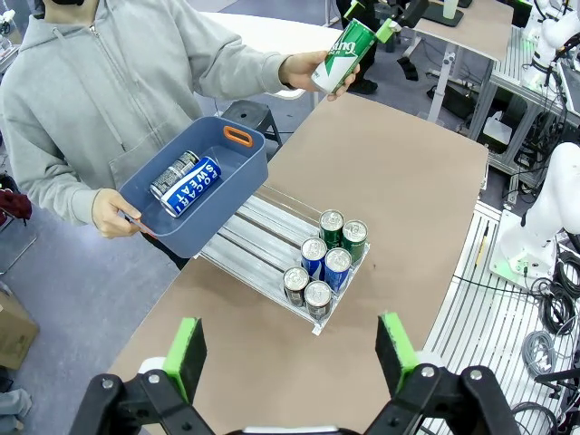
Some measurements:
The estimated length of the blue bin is 0.292 metres.
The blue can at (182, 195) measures 0.049 metres across.
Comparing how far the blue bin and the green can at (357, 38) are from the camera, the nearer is the green can.
